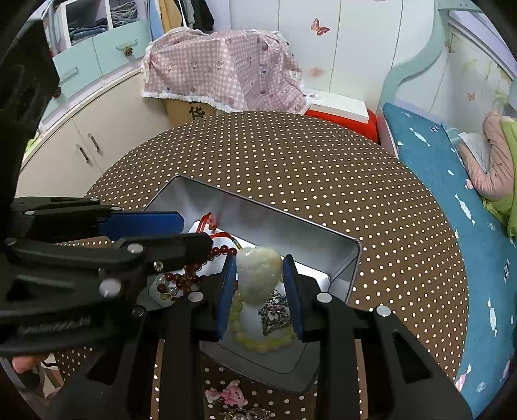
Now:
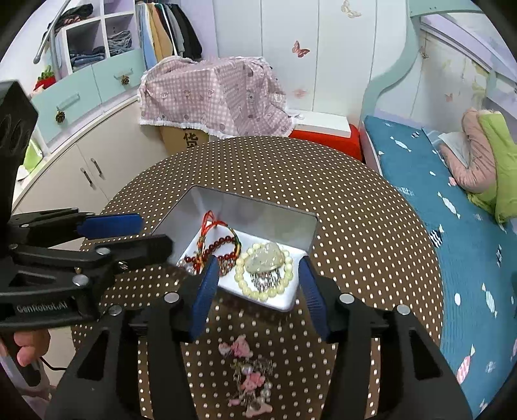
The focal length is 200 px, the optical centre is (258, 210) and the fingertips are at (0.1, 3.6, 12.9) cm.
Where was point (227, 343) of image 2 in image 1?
[217, 389]
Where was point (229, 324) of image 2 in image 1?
[219, 366]
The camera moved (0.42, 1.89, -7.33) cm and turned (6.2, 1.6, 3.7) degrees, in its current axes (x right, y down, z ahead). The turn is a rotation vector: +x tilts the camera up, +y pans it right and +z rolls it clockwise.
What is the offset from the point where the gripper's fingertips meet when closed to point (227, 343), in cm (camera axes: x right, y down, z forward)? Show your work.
In image 1: (217, 389)
Lens distortion: too large to triangulate
Depth by eye ≈ 16.3 cm
Right of the camera ≈ -3.0 cm
Down from the camera ≈ 13.1 cm
From the fingertips = (right, down, depth) - fingertips = (-3.0, 13.1, 16.3) - (0.1, 3.6, 12.9) = (-3.1, 9.5, 3.4) cm
Is that point where the fingertips would close? no
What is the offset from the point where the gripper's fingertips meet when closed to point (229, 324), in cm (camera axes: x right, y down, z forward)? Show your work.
In image 1: (219, 366)
Lens distortion: too large to triangulate
Depth by eye ≈ 17.7 cm
Right of the camera ≈ -3.0 cm
Down from the camera ≈ 11.6 cm
From the fingertips = (right, down, depth) - fingertips = (-3.0, 11.6, 17.7) - (0.1, 3.6, 12.9) = (-3.1, 8.0, 4.8) cm
Is that point where the fingertips would close? no
